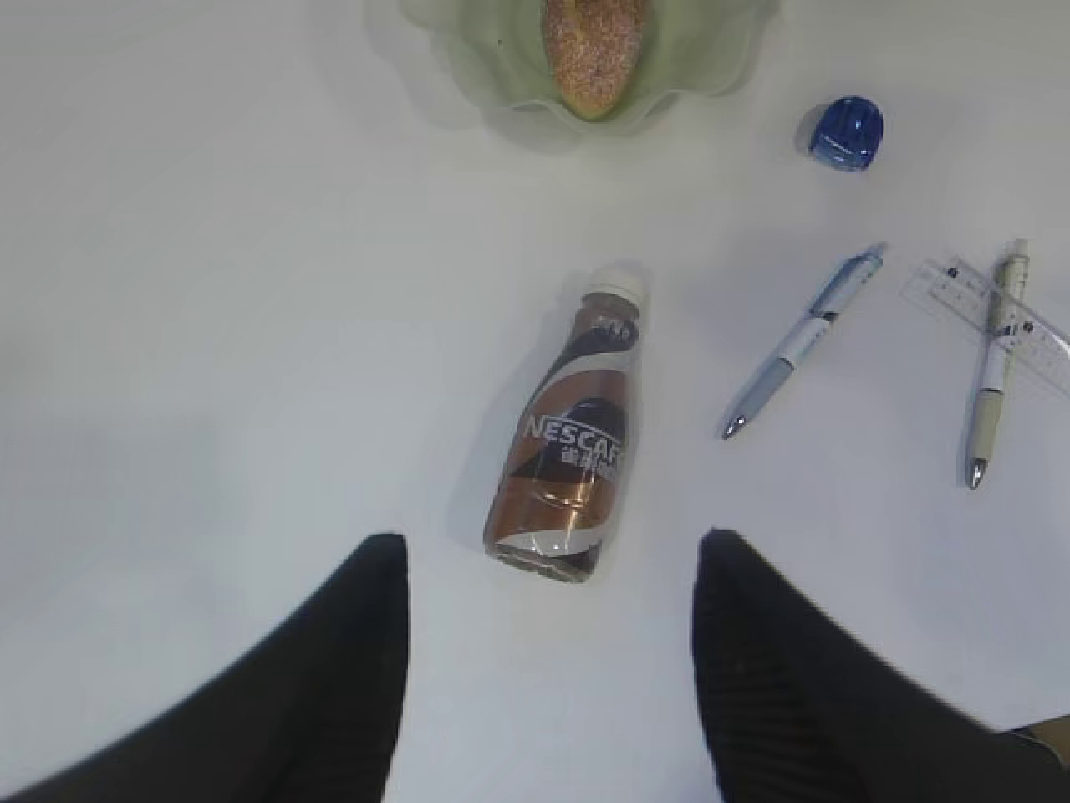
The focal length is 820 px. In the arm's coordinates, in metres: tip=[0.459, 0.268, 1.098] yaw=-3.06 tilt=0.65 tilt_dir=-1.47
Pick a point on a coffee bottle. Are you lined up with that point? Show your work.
Coffee bottle: pixel (569, 442)
Spot straight below the gripper: (551, 607)
Offset right in the image ≈ 0.008 m
Offset up in the image ≈ 0.077 m
Image right, in the arm's axes = (cos(yaw), sin(yaw)) = (cos(-3.06), sin(-3.06)) = (-0.997, -0.082)
Image up, in the arm's axes = (-sin(yaw), cos(yaw)) = (0.082, -0.997)
Move = offset right × image right + offset up × image up = 0.008 × (-0.997, -0.082) + 0.077 × (0.082, -0.997) = (-0.002, -0.077) m
New position = tip + move = (0.459, 0.268) + (-0.002, -0.077) = (0.457, 0.191) m
Distance to move = √((-0.002)² + (-0.077)²) = 0.077 m
Lined up (within 0.02 m)? 0.077 ≥ 0.02, so no
